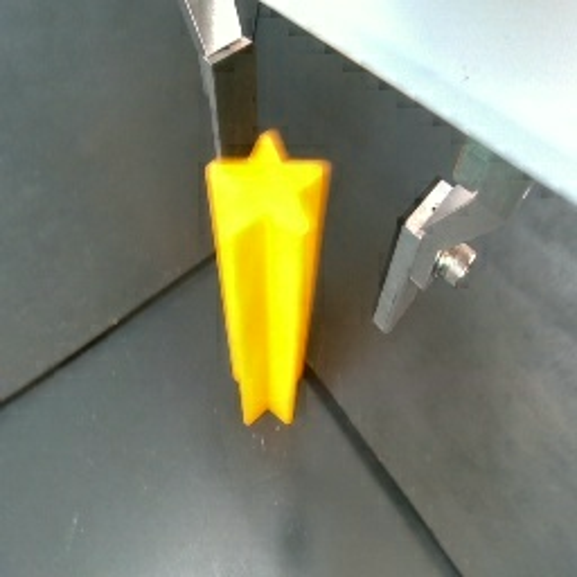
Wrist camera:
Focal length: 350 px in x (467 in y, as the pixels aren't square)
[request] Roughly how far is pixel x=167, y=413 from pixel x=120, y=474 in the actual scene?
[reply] 4 cm
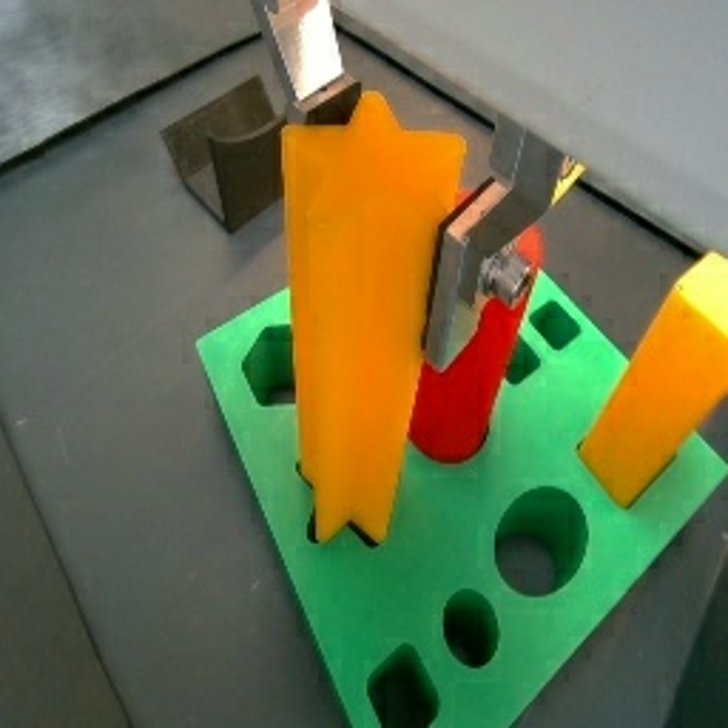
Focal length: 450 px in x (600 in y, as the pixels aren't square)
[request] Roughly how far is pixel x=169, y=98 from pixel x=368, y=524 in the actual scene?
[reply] 49 cm
